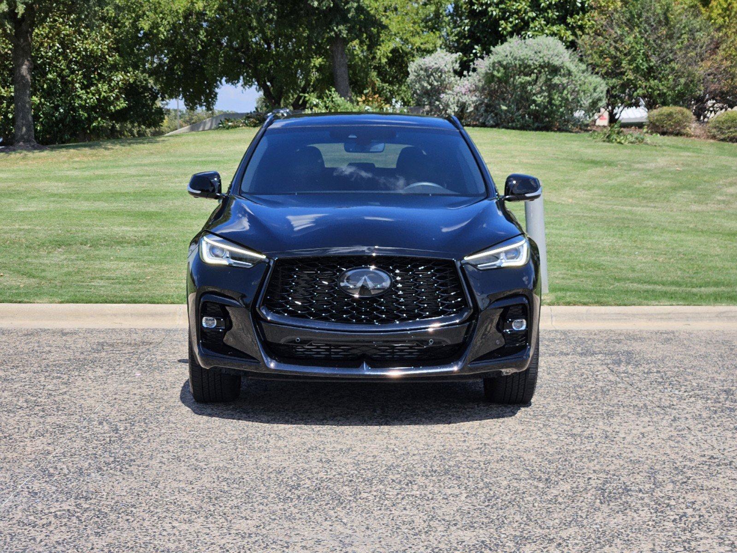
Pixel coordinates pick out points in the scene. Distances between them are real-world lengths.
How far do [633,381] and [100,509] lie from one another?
4017mm

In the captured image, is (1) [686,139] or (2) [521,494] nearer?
(2) [521,494]

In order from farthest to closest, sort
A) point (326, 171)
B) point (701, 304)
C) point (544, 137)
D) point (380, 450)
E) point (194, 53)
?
1. point (194, 53)
2. point (544, 137)
3. point (701, 304)
4. point (326, 171)
5. point (380, 450)

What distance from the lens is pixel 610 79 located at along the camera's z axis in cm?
3766

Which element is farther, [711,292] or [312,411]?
[711,292]

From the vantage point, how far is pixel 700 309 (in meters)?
9.36

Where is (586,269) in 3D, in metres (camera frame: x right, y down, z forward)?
(2.63, -0.09, 12.11)

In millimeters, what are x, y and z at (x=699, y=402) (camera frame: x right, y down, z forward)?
(2096, 795, 6359)

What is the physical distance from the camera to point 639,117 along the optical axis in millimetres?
58281

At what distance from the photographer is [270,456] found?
5109 millimetres

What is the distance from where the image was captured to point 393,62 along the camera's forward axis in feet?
179

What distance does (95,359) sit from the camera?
297 inches

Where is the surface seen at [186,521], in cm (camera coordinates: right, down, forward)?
(-75, 101, 413)

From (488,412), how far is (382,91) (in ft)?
163

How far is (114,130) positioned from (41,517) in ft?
177

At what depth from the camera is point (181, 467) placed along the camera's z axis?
491cm

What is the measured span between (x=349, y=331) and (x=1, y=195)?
48.6 ft

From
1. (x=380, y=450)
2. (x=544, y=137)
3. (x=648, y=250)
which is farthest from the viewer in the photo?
(x=544, y=137)

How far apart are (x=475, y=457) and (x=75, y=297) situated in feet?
19.1

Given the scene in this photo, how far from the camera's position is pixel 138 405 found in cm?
618

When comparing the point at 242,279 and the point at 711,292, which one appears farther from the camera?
the point at 711,292

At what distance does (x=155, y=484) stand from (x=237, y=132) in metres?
28.8

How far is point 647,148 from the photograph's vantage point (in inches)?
1106
